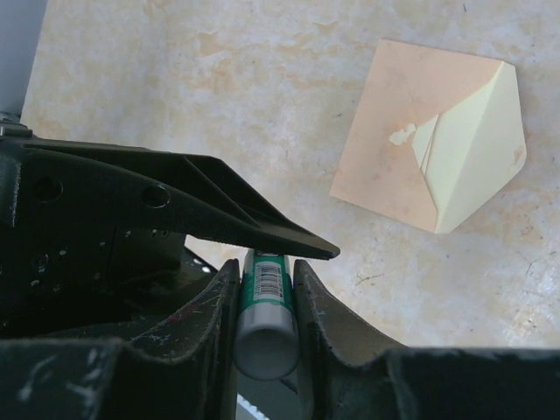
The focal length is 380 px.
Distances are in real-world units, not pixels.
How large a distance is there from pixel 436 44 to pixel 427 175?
121 mm

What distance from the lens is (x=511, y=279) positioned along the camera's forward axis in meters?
0.334

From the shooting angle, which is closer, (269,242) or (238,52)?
(269,242)

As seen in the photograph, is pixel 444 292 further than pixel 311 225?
No

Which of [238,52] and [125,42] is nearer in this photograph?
[238,52]

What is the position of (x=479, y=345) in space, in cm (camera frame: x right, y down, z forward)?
(18.6, 12.6, 34.9)

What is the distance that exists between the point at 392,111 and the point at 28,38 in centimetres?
63.5

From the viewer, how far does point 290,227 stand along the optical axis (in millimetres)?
166

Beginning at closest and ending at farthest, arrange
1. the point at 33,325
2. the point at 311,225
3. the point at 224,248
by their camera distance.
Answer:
the point at 33,325, the point at 311,225, the point at 224,248

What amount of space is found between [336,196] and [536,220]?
0.181 m

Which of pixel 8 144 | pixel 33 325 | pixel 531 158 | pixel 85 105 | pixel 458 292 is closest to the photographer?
pixel 8 144

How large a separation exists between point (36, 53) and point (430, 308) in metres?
0.687

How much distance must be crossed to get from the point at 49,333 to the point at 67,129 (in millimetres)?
550

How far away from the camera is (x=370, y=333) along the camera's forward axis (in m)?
0.078

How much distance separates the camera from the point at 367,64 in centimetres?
37.7

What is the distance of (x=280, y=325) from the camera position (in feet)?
0.336

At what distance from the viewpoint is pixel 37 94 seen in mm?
613

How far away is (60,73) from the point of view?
583mm

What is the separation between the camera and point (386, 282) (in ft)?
1.258

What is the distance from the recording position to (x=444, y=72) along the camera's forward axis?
0.346 meters

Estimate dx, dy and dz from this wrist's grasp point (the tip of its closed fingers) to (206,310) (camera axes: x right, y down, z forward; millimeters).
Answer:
(-14, 3, -57)

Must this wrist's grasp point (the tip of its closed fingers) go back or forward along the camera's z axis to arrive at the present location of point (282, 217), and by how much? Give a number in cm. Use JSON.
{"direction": "forward", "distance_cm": 2.5}

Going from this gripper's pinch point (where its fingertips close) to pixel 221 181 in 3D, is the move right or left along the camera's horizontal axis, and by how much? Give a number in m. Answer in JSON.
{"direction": "left", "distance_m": 0.024}

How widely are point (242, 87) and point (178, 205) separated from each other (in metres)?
0.339

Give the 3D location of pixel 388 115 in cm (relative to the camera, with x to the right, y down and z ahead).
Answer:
(10.6, -9.2, 37.0)

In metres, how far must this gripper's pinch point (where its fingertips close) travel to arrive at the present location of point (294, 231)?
0.021

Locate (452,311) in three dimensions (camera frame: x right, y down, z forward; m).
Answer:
(0.165, 0.097, 0.358)
